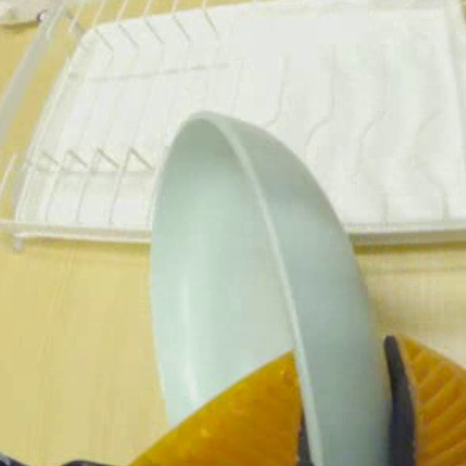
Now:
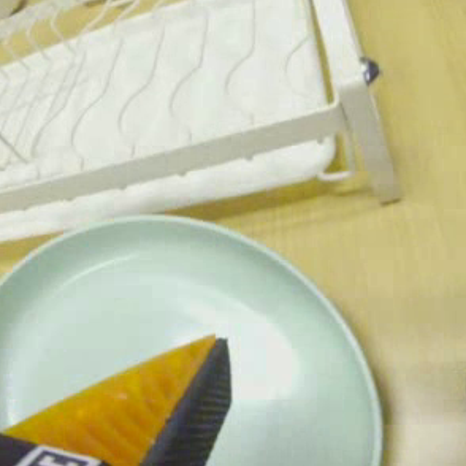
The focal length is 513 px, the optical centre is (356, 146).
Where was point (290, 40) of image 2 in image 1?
[449, 72]
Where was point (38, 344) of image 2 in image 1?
[204, 353]
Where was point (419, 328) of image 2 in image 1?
out of view
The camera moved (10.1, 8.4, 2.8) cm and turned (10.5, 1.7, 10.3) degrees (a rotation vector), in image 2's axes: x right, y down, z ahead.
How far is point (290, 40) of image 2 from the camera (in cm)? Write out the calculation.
Match in image 1: (449, 72)
Lens distortion: too large to triangulate
Estimated depth ≈ 36.5 cm
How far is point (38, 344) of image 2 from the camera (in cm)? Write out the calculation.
Match in image 1: (204, 353)
Lens distortion: too large to triangulate
Estimated depth ≈ 21.2 cm
